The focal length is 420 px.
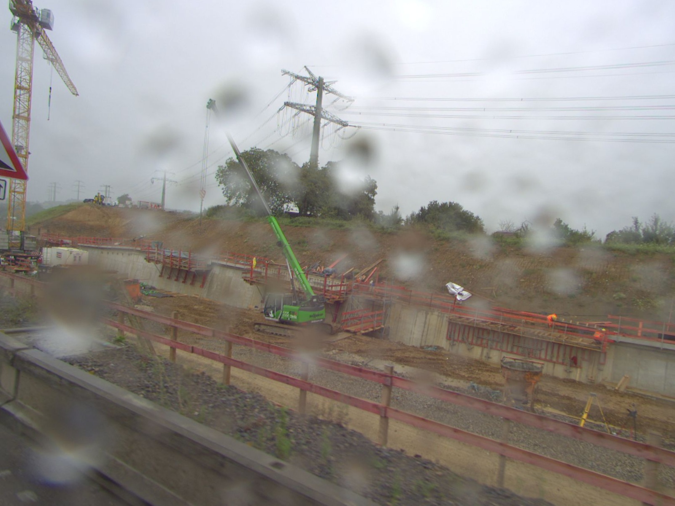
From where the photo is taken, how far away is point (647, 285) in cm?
2813

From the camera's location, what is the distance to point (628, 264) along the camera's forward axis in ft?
100

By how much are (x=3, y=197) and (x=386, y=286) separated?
27.9 metres

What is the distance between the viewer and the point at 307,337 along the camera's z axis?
26.3 metres

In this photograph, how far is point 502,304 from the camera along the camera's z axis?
30585mm

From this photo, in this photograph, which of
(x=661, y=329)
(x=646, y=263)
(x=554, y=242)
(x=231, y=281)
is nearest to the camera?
(x=661, y=329)

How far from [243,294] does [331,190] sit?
33.9 meters

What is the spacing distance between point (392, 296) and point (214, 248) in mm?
30302

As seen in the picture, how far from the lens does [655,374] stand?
22512 mm

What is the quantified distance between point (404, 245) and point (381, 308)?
37.0 ft

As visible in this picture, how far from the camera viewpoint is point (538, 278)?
3223 centimetres

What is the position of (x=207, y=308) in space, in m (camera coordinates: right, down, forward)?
(-10.69, 4.46, 35.05)

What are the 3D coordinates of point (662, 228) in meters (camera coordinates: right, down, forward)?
(32.92, -2.42, 40.05)

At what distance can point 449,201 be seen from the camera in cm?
6986

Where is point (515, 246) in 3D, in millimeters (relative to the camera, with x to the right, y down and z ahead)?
(16407, -639, 37278)

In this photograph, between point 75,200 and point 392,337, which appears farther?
point 392,337

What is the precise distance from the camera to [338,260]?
4369 cm

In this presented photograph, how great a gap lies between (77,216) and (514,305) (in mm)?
28990

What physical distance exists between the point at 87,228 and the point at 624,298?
31664mm

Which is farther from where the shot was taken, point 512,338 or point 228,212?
point 228,212

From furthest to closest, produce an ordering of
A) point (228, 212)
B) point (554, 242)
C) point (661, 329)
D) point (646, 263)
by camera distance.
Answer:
1. point (228, 212)
2. point (554, 242)
3. point (646, 263)
4. point (661, 329)

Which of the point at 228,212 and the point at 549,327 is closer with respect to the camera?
the point at 549,327

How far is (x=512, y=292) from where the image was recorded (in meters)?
31.4
